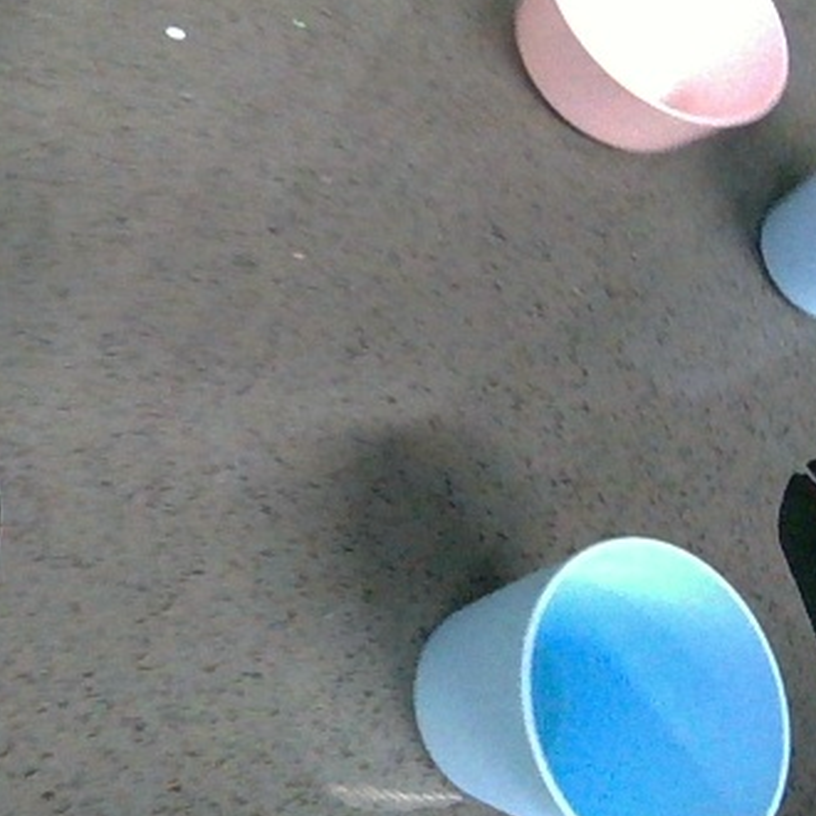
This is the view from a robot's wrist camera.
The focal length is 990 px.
In the plane perpendicular to the gripper's axis, the tool must move to align with the cup at [599, 701] by 8.1 cm to the right and 18.0 cm down.
The cup at [599, 701] lies ahead of the gripper tips, along the gripper axis, by 11.0 cm.
